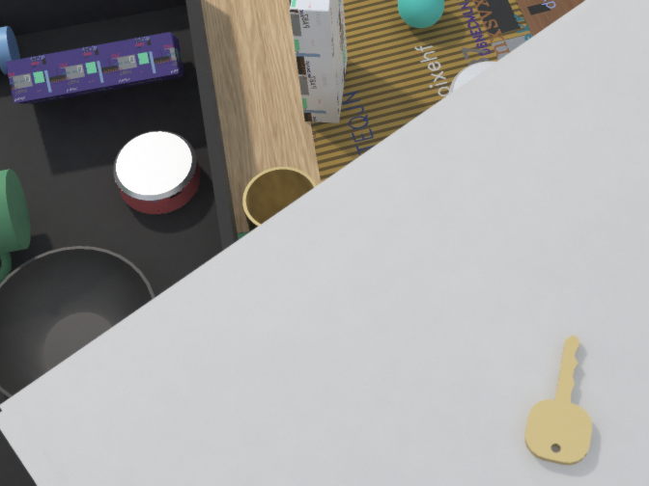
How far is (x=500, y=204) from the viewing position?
20.61 inches

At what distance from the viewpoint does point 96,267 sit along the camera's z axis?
41.47 inches

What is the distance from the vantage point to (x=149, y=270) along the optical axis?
108.2cm

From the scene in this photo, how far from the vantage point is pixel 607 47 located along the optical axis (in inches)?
22.31

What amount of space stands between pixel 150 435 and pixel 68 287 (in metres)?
0.610

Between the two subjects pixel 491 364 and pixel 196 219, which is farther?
pixel 196 219

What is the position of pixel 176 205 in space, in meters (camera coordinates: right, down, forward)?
(-0.149, -0.037, 1.105)

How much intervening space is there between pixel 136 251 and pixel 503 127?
0.617 metres

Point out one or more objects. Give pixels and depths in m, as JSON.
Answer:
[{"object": "key", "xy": [560, 418], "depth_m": 0.465}]

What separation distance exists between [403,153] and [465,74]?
62.0cm

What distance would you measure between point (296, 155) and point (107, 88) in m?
0.212

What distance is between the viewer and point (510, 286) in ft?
1.645

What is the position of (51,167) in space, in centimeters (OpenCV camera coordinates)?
(-28.7, -8.0, 115.2)

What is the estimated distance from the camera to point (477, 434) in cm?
46.7

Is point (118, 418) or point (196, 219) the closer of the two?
point (118, 418)

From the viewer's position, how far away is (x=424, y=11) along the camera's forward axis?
1180mm

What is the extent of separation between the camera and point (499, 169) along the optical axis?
21.01 inches
